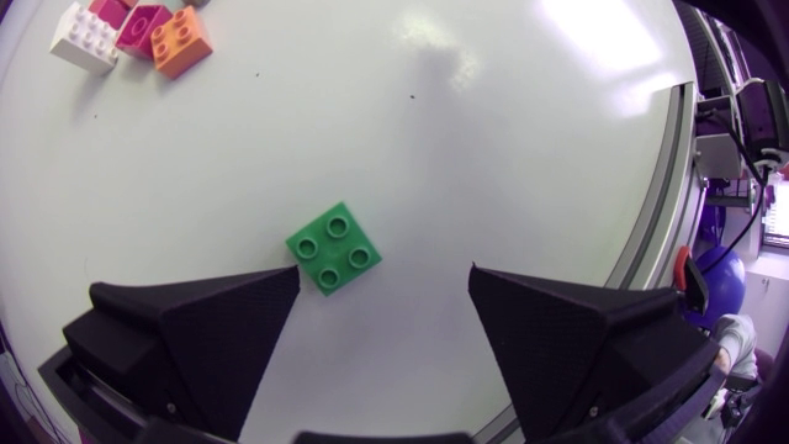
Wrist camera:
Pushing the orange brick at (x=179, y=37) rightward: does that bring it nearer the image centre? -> Yes
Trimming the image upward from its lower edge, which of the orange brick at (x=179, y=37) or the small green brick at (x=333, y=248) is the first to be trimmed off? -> The small green brick
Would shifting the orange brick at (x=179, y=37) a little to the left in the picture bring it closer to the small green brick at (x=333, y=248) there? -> No
